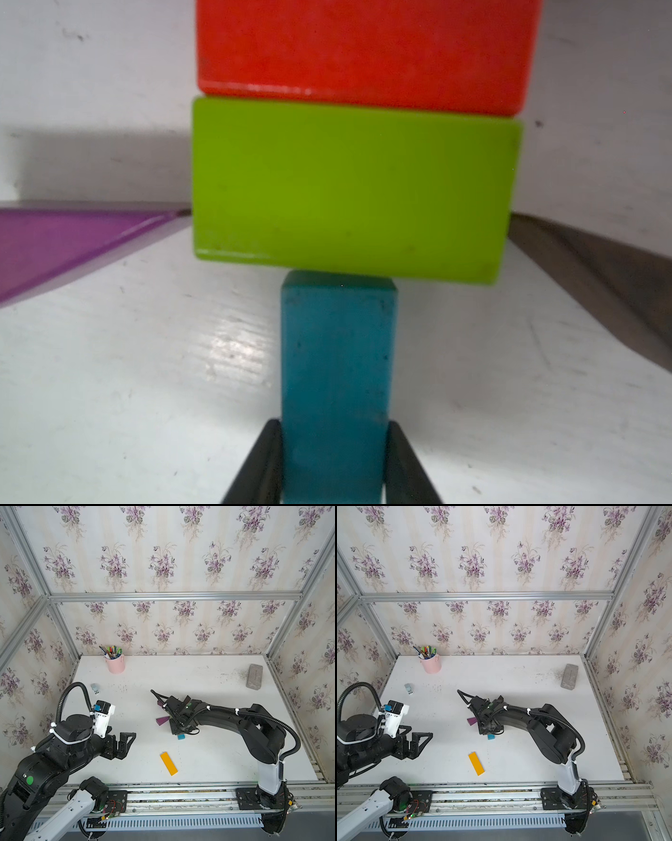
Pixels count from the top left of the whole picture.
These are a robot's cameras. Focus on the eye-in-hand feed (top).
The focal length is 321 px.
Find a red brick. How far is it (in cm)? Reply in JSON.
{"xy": [366, 36], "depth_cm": 5.6}
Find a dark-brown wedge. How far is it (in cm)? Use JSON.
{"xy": [657, 308], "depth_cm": 6.3}
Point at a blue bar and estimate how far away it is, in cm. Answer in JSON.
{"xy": [336, 368], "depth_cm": 7.9}
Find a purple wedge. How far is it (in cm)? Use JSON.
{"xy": [4, 255], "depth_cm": 7.2}
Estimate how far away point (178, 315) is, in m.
0.098
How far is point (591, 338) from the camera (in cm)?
9.4
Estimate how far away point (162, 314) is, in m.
0.098
